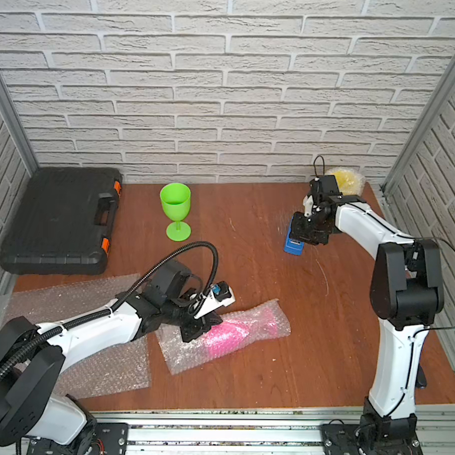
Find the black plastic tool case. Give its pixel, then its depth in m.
(62, 220), 1.033 m
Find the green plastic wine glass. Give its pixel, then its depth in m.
(175, 197), 1.009 m
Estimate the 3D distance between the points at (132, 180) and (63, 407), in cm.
80.8
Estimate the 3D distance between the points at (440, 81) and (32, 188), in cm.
120.2
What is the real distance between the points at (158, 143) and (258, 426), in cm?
81.9
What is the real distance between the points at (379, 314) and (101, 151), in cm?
91.3
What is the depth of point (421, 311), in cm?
57.9
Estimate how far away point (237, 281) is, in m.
1.01
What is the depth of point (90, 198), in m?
1.09
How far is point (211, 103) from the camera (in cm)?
103.8
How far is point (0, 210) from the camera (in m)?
1.02
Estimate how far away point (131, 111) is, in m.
1.06
